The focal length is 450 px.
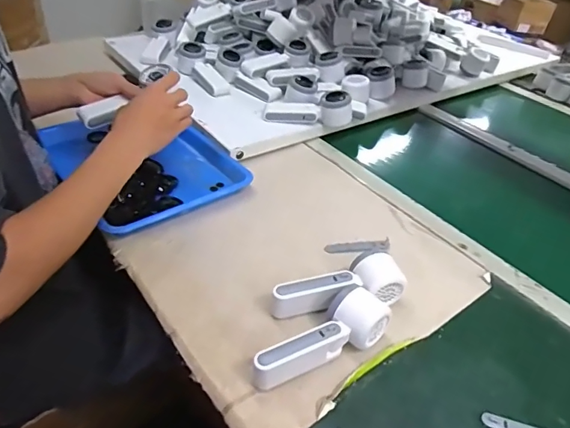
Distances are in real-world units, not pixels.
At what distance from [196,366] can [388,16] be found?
1.045 m

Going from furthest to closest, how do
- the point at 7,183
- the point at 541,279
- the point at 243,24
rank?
the point at 243,24
the point at 541,279
the point at 7,183

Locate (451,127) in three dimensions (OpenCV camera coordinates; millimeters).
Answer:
(378, -195, 1009)

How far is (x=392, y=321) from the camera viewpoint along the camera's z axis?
545 mm

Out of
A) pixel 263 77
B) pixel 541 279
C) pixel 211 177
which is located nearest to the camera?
pixel 541 279

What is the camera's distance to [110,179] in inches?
21.11

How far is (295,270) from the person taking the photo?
1.966ft

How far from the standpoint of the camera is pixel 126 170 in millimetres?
558

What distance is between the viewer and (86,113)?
0.686 meters

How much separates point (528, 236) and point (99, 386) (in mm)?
714

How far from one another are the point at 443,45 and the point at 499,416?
0.989 metres

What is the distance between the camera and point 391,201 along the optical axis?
734 millimetres

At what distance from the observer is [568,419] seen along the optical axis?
466 mm

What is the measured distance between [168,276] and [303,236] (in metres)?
0.199

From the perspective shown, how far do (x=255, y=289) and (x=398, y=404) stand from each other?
20.9 cm

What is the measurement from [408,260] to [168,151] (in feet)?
1.408

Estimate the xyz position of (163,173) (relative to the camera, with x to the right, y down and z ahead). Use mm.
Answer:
(-197, -66, 724)

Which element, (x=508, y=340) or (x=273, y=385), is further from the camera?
(x=508, y=340)

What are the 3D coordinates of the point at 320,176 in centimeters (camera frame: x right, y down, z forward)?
(6.2, -6.5, 77.6)

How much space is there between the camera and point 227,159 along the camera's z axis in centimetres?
75.3

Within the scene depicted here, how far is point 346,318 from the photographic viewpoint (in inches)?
19.43

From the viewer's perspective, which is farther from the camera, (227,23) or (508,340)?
(227,23)

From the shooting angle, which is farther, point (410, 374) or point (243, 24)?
point (243, 24)
